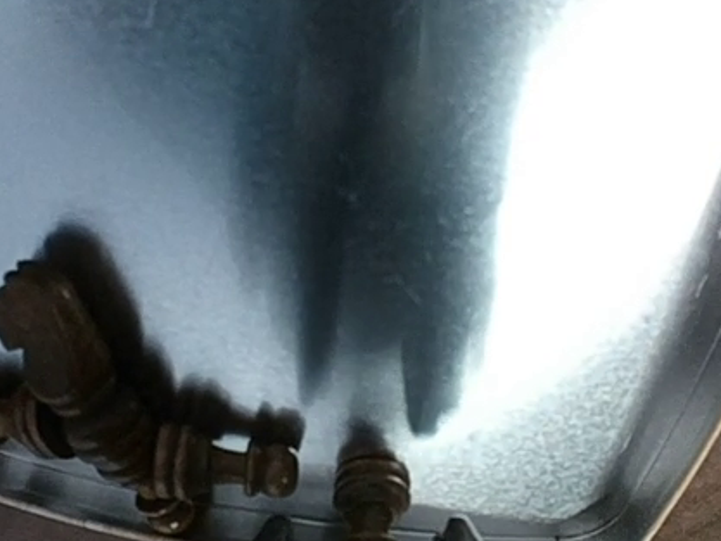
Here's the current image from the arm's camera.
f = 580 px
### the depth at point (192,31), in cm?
Approximately 7.8 cm.

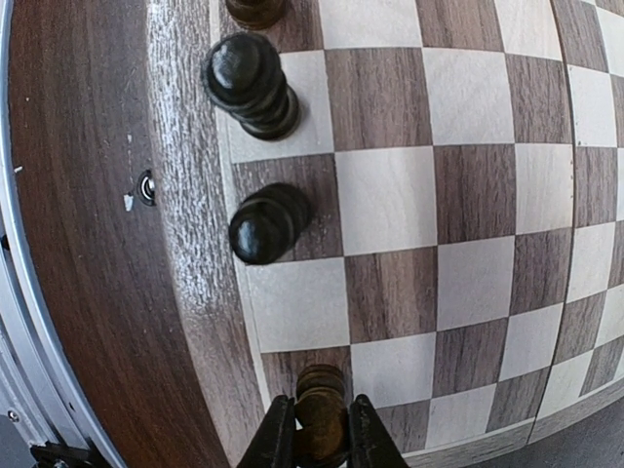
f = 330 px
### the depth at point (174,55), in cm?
Approximately 8.4 cm.

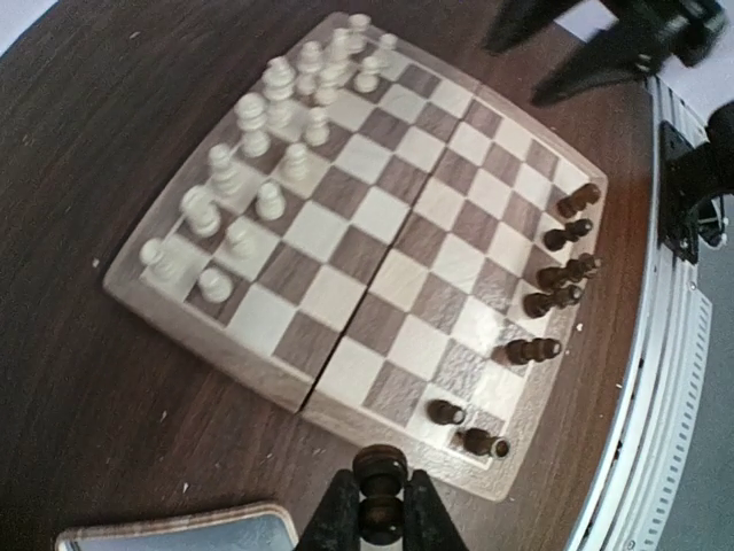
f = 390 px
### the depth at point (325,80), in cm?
Approximately 23.0 cm.

